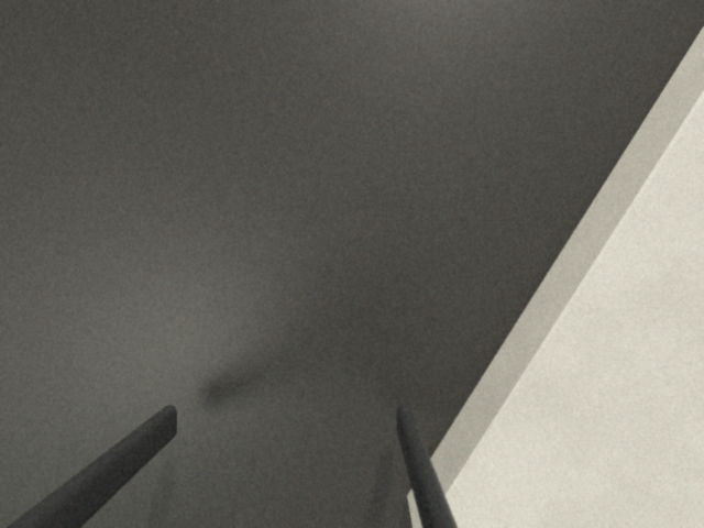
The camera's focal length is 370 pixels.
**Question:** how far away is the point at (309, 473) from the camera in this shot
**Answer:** 14.3cm.

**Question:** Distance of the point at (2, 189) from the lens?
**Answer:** 14.3cm.

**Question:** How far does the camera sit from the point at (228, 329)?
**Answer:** 14.2cm.

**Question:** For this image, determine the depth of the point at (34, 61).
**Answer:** 14.0cm.

